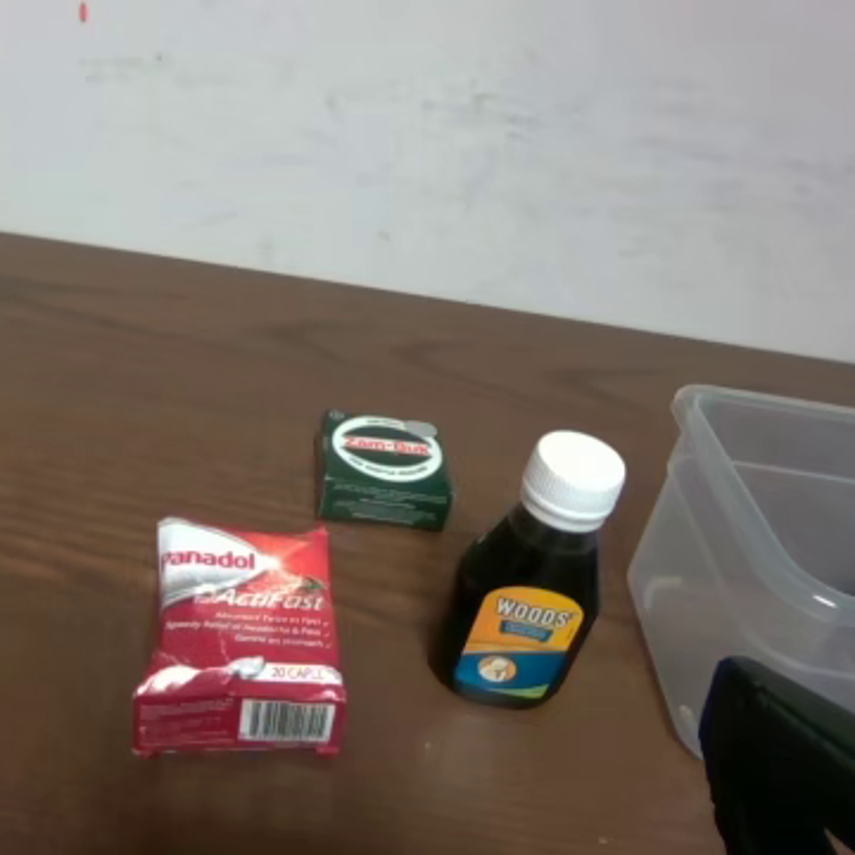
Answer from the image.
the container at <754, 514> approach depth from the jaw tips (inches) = 5.8
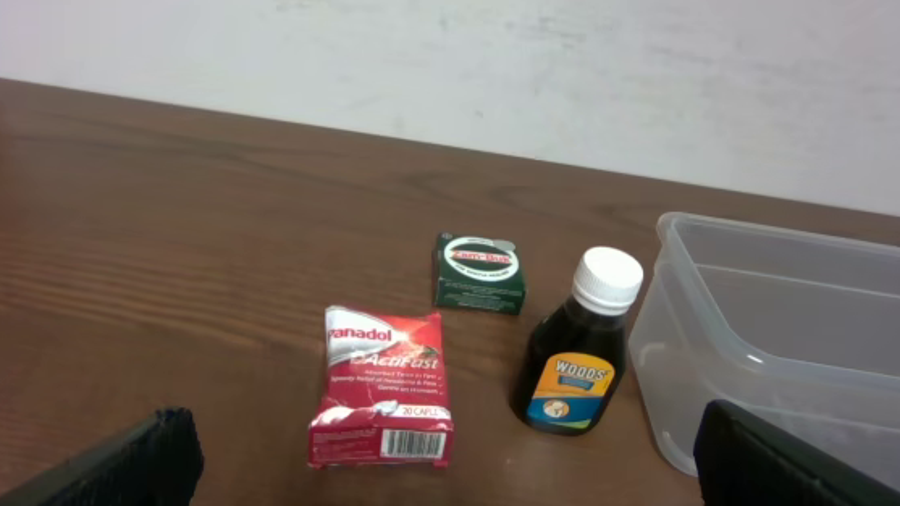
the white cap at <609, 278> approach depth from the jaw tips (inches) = 5.4
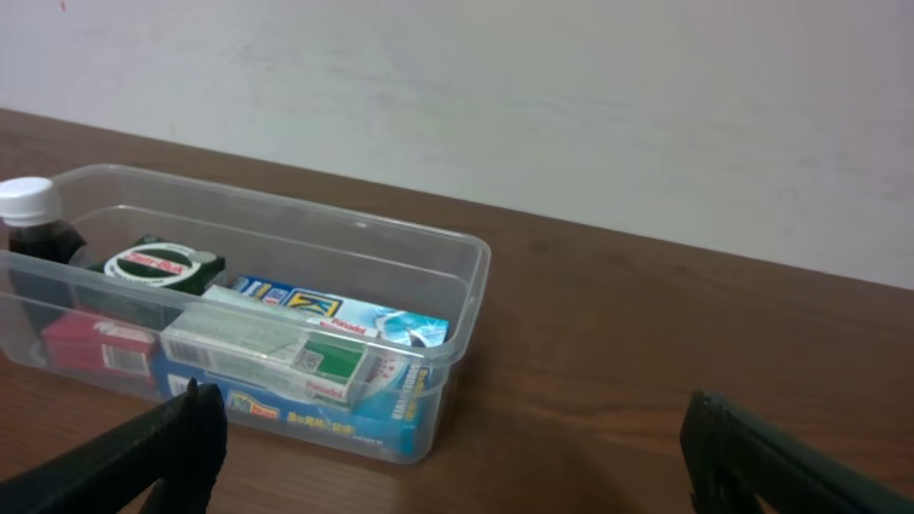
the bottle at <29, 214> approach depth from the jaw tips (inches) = 7.4
